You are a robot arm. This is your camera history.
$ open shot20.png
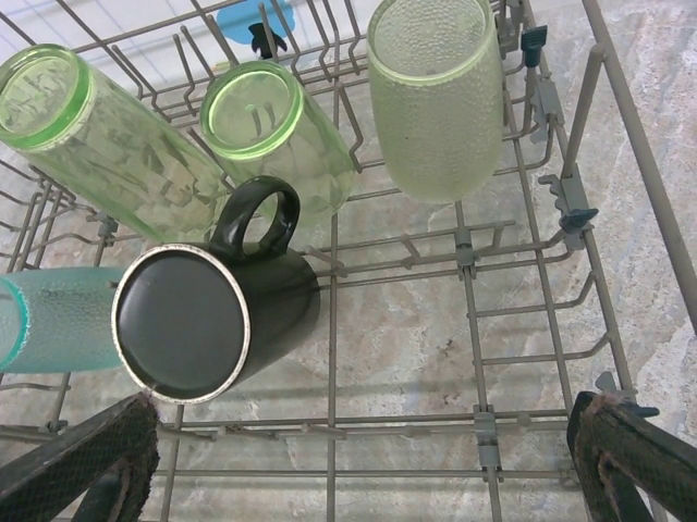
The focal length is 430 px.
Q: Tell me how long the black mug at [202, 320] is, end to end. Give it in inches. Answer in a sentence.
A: Measured along its longest side, the black mug at [202, 320] is about 4.5 inches.
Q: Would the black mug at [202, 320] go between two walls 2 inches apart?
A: Nope
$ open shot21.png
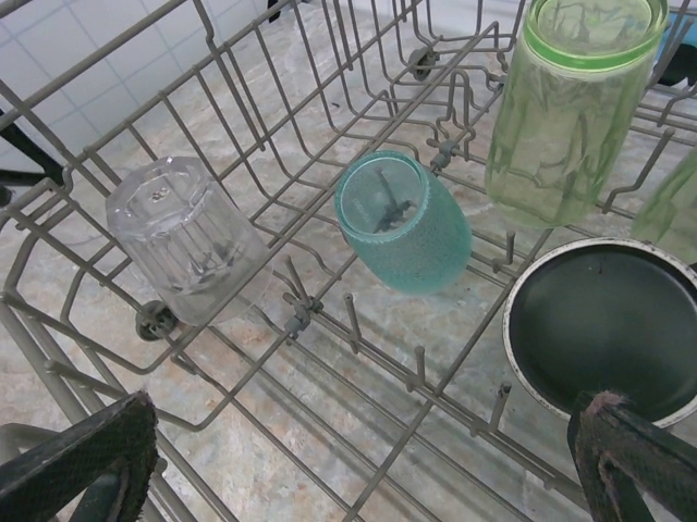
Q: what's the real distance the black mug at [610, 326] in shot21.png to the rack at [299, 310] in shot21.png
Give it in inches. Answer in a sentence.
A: The black mug at [610, 326] in shot21.png and the rack at [299, 310] in shot21.png sit about 7.7 inches from each other.
